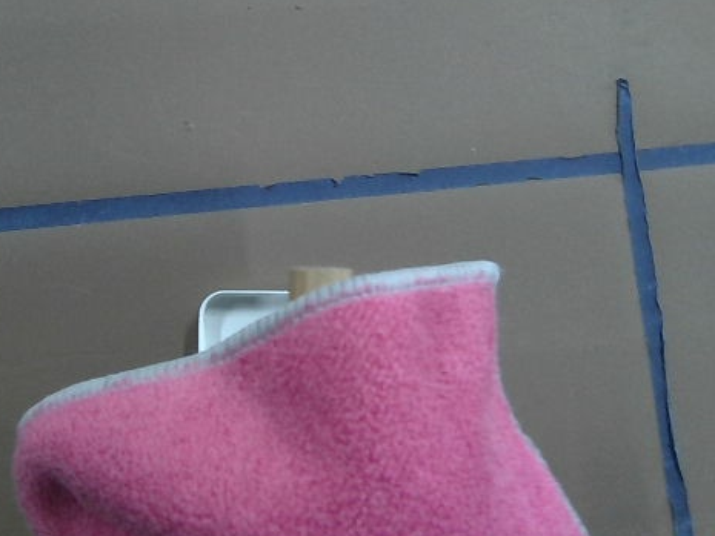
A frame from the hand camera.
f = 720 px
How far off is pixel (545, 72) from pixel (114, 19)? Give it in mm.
Just about 191 mm.
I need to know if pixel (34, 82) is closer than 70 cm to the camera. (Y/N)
Y
